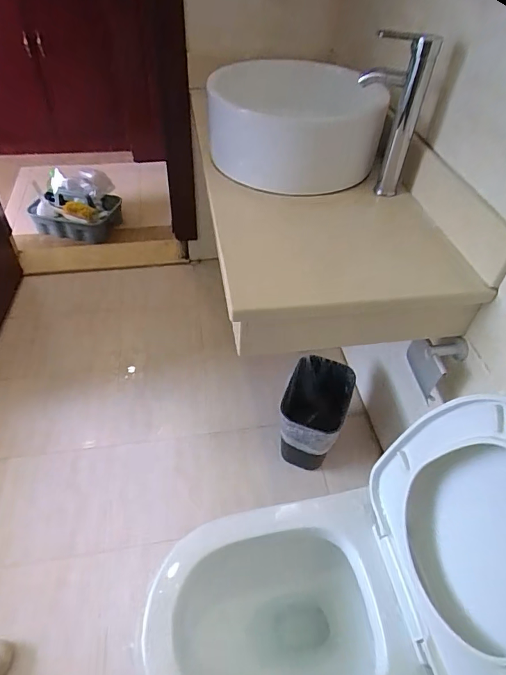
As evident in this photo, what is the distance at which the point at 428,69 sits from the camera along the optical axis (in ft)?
2.748

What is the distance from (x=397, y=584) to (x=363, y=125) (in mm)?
954

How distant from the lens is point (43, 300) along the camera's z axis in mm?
1645

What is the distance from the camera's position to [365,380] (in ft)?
4.553

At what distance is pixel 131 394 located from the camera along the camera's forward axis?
145.1 centimetres

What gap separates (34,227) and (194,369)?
1.038 meters

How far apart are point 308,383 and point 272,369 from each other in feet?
0.856

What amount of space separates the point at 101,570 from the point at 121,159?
6.976 ft

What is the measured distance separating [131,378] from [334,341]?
902 mm

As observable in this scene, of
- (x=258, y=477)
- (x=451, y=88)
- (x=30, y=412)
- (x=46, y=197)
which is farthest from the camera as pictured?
(x=46, y=197)

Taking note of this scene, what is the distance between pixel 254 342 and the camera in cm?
81.9

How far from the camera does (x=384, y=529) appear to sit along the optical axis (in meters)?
0.726

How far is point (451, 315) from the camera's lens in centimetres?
79.6

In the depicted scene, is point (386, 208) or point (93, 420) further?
point (93, 420)

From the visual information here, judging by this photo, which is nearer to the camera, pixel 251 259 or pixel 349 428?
pixel 251 259

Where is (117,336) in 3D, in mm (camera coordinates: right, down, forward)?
(-502, -4, 1606)

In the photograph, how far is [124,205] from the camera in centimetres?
223.2

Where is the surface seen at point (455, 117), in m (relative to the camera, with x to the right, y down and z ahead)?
(0.414, -0.448, 0.887)

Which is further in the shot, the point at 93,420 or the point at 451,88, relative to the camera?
the point at 93,420

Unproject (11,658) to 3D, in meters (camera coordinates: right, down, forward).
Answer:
(-0.509, 0.676, 0.915)

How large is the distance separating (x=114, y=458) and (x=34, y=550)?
297 mm

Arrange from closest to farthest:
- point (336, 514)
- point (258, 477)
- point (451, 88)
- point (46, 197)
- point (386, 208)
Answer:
point (336, 514) < point (451, 88) < point (386, 208) < point (258, 477) < point (46, 197)

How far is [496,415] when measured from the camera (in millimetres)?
517
